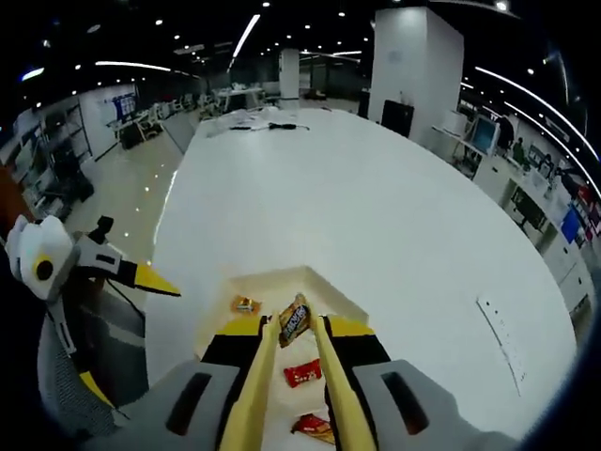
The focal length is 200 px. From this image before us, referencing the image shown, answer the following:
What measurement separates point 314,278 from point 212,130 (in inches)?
40.57

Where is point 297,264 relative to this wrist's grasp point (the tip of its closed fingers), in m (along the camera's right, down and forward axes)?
(-0.011, 0.003, 0.201)

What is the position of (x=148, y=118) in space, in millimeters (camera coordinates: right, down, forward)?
(-4019, -3000, 3631)

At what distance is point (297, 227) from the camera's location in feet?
1.29

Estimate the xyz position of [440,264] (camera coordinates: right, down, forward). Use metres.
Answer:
(0.293, 0.072, 0.322)

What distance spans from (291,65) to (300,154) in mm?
5699

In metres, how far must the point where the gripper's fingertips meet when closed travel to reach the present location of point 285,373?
0.13

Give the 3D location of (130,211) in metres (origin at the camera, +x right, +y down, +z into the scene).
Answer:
(-2.194, -0.229, 1.923)

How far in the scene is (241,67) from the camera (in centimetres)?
405.0

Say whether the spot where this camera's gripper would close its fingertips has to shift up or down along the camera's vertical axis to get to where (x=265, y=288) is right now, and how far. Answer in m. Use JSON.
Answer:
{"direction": "down", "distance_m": 0.032}

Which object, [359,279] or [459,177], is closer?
[359,279]

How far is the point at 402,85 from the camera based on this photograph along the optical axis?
72.98 inches

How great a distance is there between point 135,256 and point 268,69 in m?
5.64

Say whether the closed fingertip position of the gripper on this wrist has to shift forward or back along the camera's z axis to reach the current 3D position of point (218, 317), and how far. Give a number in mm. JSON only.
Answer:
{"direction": "forward", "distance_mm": 106}

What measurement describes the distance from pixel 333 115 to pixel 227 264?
54.18 inches

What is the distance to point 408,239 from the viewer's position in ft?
1.23

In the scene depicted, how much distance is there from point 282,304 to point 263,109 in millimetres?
1376

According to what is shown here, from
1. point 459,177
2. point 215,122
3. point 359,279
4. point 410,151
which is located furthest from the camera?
point 215,122

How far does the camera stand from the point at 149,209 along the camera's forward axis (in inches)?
77.29

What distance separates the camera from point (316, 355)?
0.704ft

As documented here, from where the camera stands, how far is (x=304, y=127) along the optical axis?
94.8cm

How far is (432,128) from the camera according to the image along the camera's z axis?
1821 mm

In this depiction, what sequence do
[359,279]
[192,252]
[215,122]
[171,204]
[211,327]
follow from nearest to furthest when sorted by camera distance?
[211,327] < [359,279] < [192,252] < [171,204] < [215,122]

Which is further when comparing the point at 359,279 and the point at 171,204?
the point at 171,204

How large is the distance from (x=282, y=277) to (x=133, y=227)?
2.35 meters

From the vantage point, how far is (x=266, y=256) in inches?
13.33

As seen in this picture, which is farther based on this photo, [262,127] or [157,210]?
[157,210]
